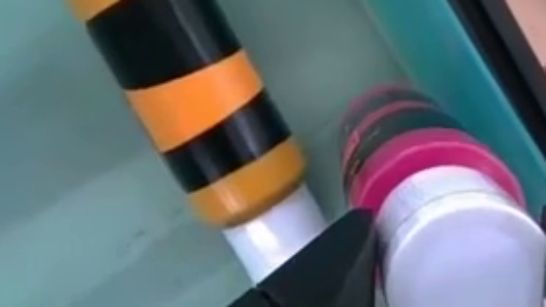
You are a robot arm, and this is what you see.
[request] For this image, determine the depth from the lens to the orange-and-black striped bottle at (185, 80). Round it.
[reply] Depth: 17 centimetres.
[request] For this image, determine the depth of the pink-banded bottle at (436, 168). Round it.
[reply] Depth: 10 centimetres.
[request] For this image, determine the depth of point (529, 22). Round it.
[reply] Depth: 19 centimetres.
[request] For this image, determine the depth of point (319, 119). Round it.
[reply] Depth: 20 centimetres.
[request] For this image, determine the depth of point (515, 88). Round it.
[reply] Depth: 19 centimetres.
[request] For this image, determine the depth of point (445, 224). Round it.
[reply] Depth: 9 centimetres.
